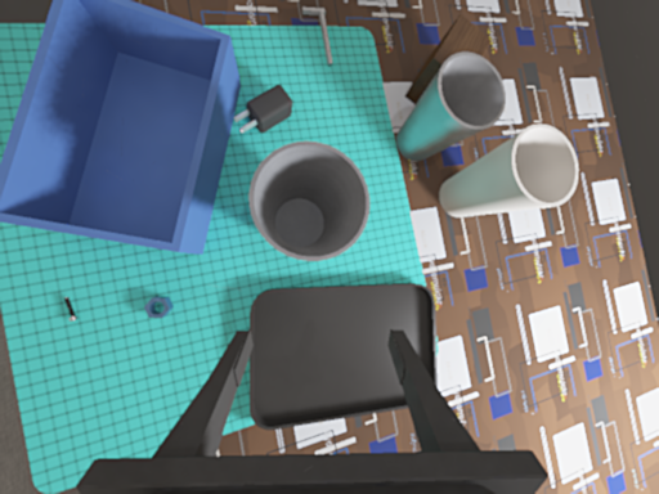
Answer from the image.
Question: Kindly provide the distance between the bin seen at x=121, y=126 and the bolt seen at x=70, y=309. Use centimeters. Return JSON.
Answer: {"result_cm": 18.2}

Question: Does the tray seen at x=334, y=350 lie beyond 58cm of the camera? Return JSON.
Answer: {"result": false}

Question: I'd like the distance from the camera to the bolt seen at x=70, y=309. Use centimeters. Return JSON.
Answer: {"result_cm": 21.9}

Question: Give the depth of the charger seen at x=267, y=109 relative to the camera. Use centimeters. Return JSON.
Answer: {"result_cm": 24.6}

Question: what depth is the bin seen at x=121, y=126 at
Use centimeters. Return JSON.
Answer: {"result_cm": 23.9}

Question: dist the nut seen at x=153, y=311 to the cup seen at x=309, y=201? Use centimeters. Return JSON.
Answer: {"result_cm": 19.3}

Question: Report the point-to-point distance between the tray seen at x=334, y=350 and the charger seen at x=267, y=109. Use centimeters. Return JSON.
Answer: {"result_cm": 27.0}

